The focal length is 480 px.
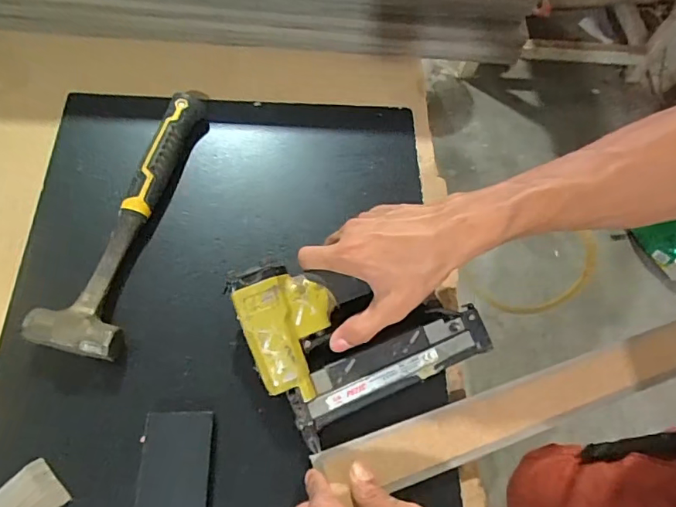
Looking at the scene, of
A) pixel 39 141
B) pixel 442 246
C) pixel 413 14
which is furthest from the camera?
pixel 413 14

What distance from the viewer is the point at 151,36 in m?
0.564

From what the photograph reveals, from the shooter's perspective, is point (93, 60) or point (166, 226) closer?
point (166, 226)

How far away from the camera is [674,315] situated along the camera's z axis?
1.499 metres

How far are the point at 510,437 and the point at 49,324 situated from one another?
1.263 ft

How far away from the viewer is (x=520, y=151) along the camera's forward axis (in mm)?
1724

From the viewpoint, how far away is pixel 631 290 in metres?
1.474

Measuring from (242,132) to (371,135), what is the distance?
0.463ft

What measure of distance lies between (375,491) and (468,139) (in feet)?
5.007

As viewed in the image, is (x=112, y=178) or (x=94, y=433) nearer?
(x=94, y=433)

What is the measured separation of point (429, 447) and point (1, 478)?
0.328 metres

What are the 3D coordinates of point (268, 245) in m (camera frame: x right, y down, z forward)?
(-0.067, -0.008, 0.465)

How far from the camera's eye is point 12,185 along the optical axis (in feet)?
1.539

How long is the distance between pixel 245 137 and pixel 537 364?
1097mm

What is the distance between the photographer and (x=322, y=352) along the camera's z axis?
0.396m

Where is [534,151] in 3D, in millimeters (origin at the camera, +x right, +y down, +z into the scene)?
(737, -381, 1805)

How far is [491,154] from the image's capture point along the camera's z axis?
5.520ft

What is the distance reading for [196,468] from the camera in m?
0.368

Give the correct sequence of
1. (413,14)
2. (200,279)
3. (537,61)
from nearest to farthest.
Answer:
(200,279) → (413,14) → (537,61)

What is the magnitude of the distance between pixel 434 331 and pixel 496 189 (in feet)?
0.419

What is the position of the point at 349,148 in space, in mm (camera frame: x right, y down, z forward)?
(13, -115, 525)

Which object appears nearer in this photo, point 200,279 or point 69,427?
point 69,427

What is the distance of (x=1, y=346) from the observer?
401 mm
